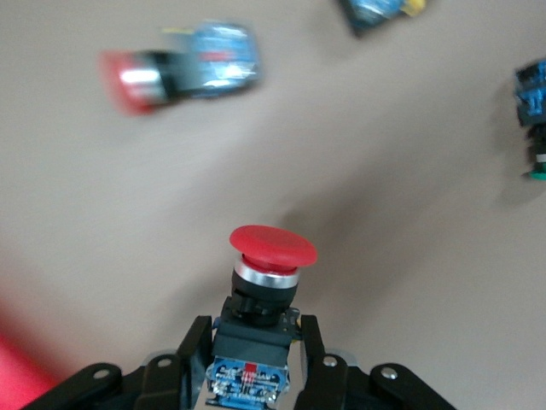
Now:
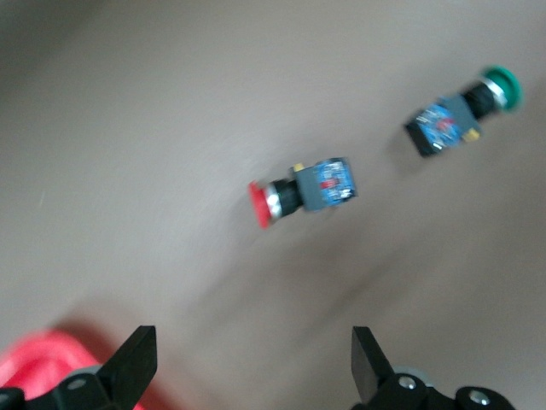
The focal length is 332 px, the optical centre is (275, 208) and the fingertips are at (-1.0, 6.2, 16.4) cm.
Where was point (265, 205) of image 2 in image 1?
[121, 83]
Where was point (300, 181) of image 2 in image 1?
[176, 50]
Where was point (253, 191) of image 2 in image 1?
[105, 60]
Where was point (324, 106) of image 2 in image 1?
out of view
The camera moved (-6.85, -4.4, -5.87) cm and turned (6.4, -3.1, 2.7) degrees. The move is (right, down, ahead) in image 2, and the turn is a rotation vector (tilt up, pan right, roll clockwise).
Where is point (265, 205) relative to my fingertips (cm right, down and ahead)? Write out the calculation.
Same point in image 1: (121, 83)
Lens distortion: small
With the camera's turn undone = (121, 83) rotated by (-6.4, 3.1, -2.7) degrees = (142, 133)
Disparity in x = 142 - 265 = -123 px
Pixels from centre = 142 - 275 = -133 px
Depth = (focal length * move right - pixels from centre * move ahead) / disparity = (332 * (-6.85) - (-133) * (-5.87)) / (-123) = (-2274.2 - 780.71) / (-123) = -3054.91 / (-123) = 24.8 cm
Right of the camera = (x - centre x) * depth / focal length = (265 - 275) * 24.8 / 332 = -0.7 cm
Down from the camera = (y - centre y) * depth / focal length = (205 - 208) * 24.8 / 332 = -0.2 cm
From the fingertips = (right, down, depth) - fingertips = (-0.7, -0.2, 24.8) - (-1.0, 6.2, 16.4) = (0.3, -6.4, 8.4) cm
Between the fingers? no
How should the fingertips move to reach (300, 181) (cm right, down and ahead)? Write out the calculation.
Same point in image 1: (176, 50)
Lens distortion: small
With the camera's turn undone = (176, 50) rotated by (-6.4, 3.1, -2.7) degrees = (193, 99)
Disparity in x = 193 - 300 = -107 px
Pixels from centre = 193 - 275 = -82 px
Depth = (focal length * move right - pixels from centre * move ahead) / disparity = (332 * (-6.85) - (-82) * (-5.87)) / (-107) = (-2274.2 - 481.34) / (-107) = -2755.54 / (-107) = 25.8 cm
Right of the camera = (x - centre x) * depth / focal length = (300 - 275) * 25.8 / 332 = 1.9 cm
Down from the camera = (y - centre y) * depth / focal length = (181 - 208) * 25.8 / 332 = -2.1 cm
From the fingertips = (right, down, depth) - fingertips = (1.9, -2.1, 25.8) - (-1.0, 6.2, 16.4) = (2.9, -8.3, 9.4) cm
Between the fingers? no
